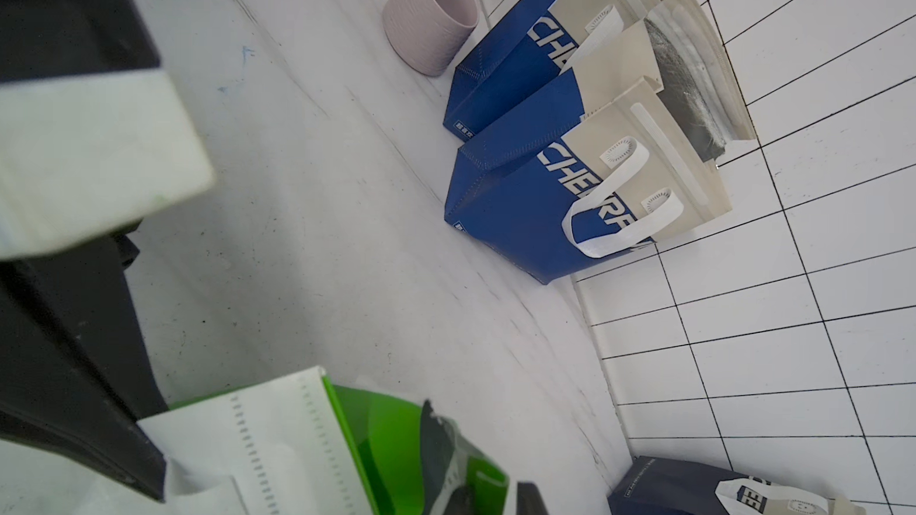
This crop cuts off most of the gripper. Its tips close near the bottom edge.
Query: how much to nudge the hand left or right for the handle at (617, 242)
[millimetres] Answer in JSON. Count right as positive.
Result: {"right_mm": 138}
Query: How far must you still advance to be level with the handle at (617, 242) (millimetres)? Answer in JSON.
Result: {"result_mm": 363}
